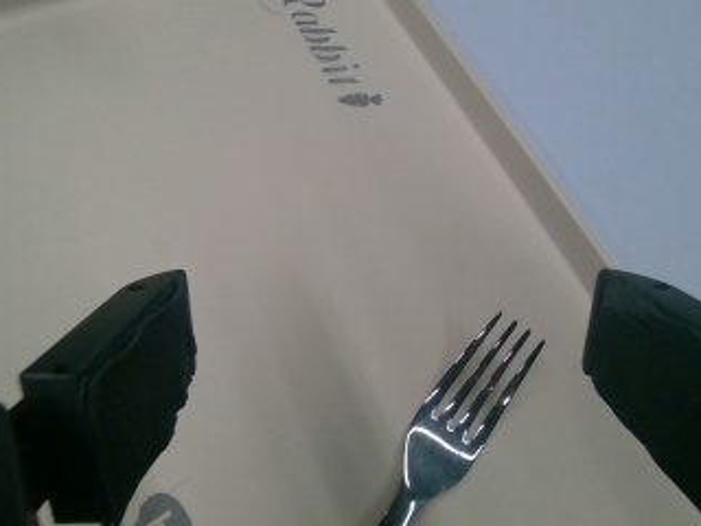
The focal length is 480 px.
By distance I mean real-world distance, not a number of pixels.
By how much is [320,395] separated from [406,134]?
12.1 centimetres

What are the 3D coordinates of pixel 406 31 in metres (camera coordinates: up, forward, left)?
(0.117, 0.241, -0.028)

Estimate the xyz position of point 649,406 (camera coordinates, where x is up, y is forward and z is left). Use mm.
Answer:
(-24, 79, -50)

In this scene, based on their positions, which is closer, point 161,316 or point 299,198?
point 161,316

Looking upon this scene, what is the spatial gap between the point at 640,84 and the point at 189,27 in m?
0.23

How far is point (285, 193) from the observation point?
201 mm

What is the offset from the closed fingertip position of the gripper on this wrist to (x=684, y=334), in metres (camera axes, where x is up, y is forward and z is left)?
(-0.004, -0.041, -0.043)

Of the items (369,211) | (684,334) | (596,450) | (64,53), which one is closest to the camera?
(684,334)

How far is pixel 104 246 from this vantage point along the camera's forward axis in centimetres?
18.6

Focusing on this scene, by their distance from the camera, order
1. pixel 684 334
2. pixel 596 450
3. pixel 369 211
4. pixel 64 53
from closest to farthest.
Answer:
pixel 684 334
pixel 596 450
pixel 369 211
pixel 64 53

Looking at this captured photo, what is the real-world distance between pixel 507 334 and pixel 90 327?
0.479ft

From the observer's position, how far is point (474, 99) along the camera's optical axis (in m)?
0.21

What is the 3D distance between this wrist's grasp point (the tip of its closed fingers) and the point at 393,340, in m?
0.07

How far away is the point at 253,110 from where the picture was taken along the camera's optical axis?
0.22m

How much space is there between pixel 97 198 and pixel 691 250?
25.1 centimetres

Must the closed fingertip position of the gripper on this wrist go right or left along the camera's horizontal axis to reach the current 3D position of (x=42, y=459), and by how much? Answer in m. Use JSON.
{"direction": "left", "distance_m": 0.048}

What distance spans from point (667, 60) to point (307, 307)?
0.755ft

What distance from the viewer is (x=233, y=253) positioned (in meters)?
0.19

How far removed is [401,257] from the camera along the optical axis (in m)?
0.19

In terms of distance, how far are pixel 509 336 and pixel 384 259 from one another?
56 mm

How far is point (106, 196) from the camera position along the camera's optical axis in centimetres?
19.5

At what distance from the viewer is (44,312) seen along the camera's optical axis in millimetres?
174

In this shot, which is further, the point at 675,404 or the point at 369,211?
the point at 369,211

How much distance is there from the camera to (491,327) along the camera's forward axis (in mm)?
181

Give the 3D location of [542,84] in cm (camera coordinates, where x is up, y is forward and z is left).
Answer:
(8.9, 23.8, -9.5)

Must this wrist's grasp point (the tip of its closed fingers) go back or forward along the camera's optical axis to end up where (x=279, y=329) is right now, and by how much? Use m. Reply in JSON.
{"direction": "forward", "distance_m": 0.064}

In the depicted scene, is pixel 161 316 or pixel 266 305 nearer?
pixel 161 316
